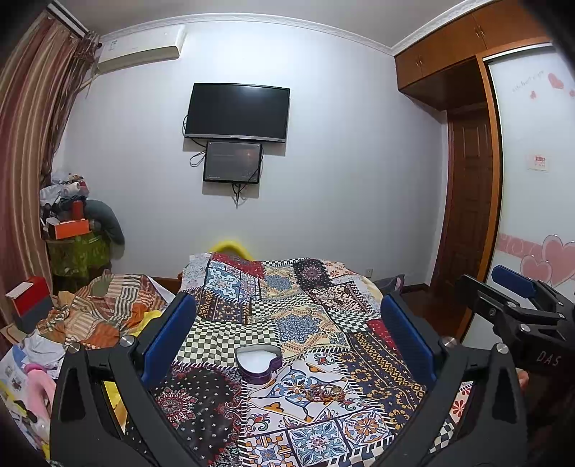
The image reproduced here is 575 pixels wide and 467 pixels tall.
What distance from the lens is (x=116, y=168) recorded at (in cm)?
130.3

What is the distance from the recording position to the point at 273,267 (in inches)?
41.35

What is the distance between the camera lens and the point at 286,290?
89.2cm

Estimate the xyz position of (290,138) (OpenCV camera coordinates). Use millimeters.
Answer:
(19, -698, 1553)

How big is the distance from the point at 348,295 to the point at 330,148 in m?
1.200

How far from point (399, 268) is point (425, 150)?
4.034ft

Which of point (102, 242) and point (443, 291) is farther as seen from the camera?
point (443, 291)

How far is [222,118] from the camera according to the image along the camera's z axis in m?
1.360

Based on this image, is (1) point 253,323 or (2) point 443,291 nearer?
(1) point 253,323

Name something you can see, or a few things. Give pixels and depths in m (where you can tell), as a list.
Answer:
- purple heart-shaped box (258, 363): 0.391 m
- TV (237, 112): 1.374 m
- patterned bed cover (309, 316): 0.604 m
- striped blanket (104, 309)

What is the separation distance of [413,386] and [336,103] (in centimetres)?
185.2

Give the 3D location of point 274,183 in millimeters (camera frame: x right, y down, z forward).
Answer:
(-102, -353, 1597)

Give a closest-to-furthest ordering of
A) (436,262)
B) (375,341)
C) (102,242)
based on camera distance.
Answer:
(375,341), (102,242), (436,262)

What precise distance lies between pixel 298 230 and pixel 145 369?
1649 millimetres

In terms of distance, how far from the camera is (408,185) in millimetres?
1827

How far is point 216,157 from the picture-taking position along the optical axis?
1.413 metres

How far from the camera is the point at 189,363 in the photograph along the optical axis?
0.388 metres

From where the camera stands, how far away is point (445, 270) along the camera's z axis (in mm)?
1811
